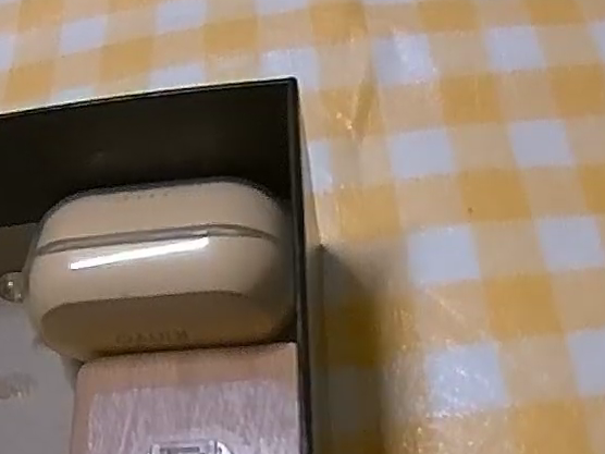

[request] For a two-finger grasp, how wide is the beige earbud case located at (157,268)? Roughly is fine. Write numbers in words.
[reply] Four centimetres.
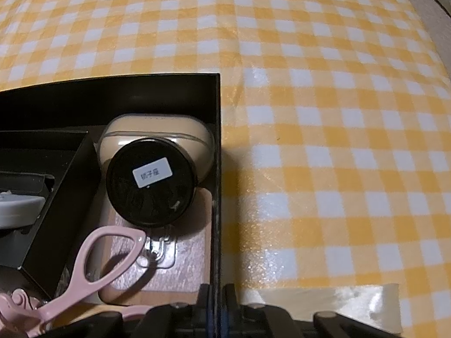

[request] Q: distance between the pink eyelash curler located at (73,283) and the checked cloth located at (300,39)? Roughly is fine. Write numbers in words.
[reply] Twenty-eight centimetres.
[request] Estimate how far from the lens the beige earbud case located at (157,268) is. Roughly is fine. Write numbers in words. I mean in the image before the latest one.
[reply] Nineteen centimetres.
